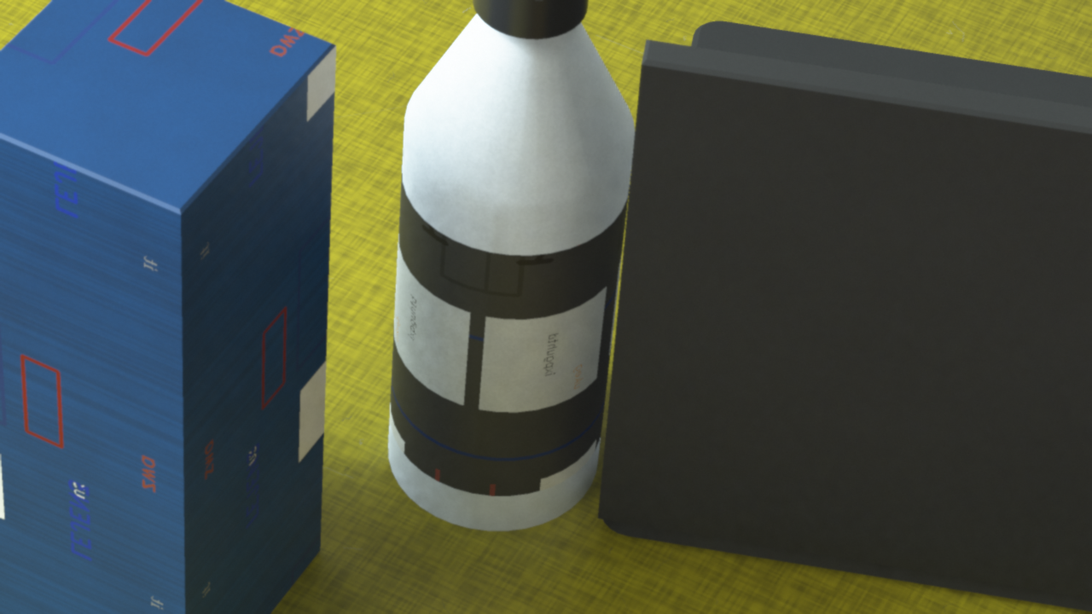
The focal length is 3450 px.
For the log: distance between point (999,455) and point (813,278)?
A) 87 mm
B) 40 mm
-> A)
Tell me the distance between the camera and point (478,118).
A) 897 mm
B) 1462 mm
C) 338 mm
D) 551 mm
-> A)
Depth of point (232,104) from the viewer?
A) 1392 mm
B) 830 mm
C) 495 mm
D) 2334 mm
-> B)
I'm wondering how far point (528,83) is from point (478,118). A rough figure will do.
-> 17 mm
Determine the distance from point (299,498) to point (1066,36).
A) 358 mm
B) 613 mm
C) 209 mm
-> A)
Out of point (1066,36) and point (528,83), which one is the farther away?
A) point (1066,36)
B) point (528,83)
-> A)
